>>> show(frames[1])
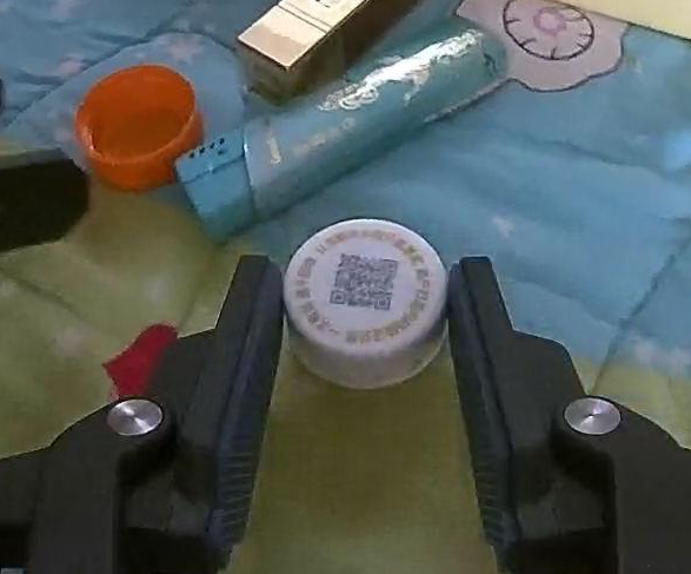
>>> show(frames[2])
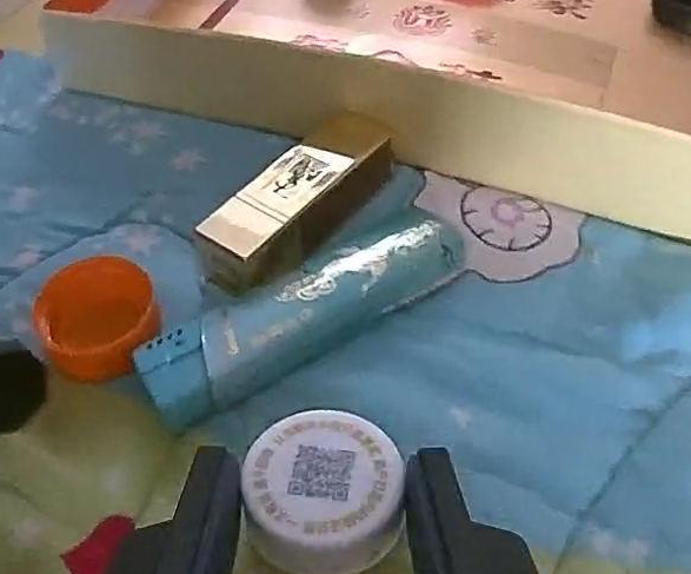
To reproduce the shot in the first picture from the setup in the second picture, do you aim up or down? down
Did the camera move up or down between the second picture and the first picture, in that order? down
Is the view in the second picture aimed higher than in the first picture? yes
